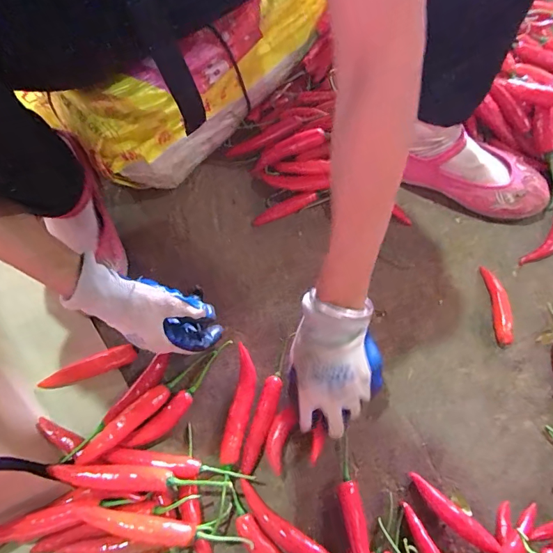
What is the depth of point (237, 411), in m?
0.450
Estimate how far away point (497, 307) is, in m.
0.469
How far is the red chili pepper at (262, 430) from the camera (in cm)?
45.4
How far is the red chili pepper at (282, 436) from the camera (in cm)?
44.4
